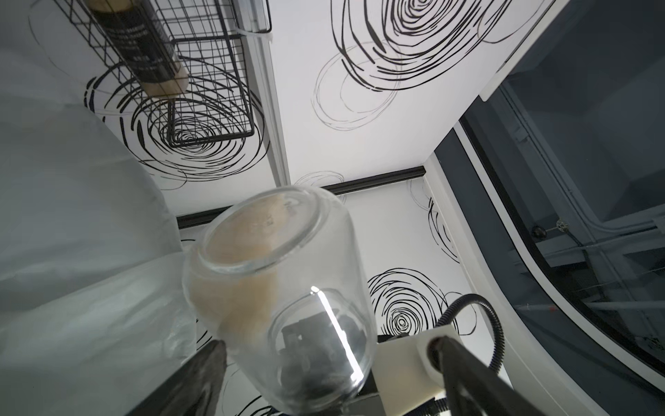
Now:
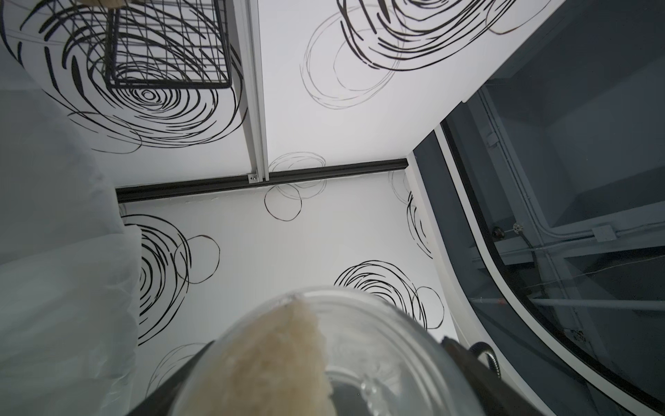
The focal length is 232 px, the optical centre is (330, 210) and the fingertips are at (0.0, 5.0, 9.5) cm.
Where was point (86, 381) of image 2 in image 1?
[163, 360]
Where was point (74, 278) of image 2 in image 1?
[153, 285]
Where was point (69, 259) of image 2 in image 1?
[150, 271]
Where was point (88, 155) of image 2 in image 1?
[159, 195]
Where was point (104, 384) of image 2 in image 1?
[175, 363]
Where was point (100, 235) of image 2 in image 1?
[167, 253]
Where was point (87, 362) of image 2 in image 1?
[163, 346]
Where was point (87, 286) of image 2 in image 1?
[162, 290]
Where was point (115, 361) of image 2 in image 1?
[182, 346]
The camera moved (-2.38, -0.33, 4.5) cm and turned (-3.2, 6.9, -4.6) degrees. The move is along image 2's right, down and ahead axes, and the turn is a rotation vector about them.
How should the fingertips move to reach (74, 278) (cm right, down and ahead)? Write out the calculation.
Match in image 1: (153, 285)
Lens distortion: small
With the camera's turn undone = (153, 285) rotated by (3.2, -6.9, 4.6) degrees = (102, 261)
Disparity in x = 102 - 74 = 28 px
Pixels from centre = 102 - 330 = -228 px
Depth = (focal length * move right - pixels from centre * move ahead) / disparity = (232 * (-2.38) - (-228) * 4.5) / 28 = (-552.16 - (-1026)) / 28 = 473.84 / 28 = 16.9 cm
Right of the camera ~ -18.7 cm
Down from the camera ~ 4.6 cm
Offset = (right, down, depth) - fingertips = (-18.7, 4.6, 16.9) - (0.0, 5.0, 9.5) = (-18.7, -0.4, 7.4) cm
Is that point where the fingertips would close? no
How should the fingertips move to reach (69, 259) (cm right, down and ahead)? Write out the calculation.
Match in image 1: (150, 271)
Lens distortion: small, but non-square pixels can throw off triangulation
Depth by eye ~ 16.2 cm
Right of the camera ~ -18.4 cm
Down from the camera ~ 3.2 cm
Offset = (right, down, depth) - fingertips = (-18.4, 3.2, 16.2) - (0.0, 5.0, 9.5) = (-18.4, -1.8, 6.7) cm
Is that point where the fingertips would close? no
